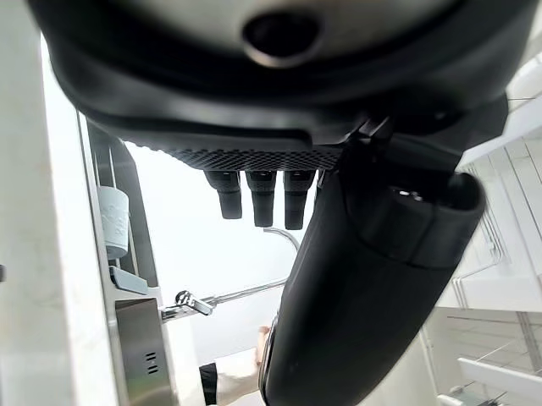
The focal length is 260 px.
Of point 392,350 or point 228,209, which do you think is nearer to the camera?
point 392,350

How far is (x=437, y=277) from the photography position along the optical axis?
0.215 feet

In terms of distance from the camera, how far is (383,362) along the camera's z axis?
7.6cm

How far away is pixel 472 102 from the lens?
2.17 inches

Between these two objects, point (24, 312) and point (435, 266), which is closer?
point (435, 266)

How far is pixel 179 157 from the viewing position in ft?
0.267

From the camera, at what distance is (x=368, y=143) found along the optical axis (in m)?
0.062

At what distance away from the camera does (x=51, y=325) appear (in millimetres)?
232

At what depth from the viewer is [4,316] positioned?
20.3 centimetres

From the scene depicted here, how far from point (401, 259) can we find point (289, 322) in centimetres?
3.8

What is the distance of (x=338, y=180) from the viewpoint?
6.8 centimetres

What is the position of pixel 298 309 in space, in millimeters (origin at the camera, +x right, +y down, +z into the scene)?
(4, 28, 74)

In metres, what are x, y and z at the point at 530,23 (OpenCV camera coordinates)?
(0.046, -0.035, 0.046)

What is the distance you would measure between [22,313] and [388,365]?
0.288m

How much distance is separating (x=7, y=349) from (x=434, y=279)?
1.002ft

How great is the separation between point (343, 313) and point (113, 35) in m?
0.077

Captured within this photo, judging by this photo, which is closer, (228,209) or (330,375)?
(330,375)

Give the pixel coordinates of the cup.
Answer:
[113, 222]
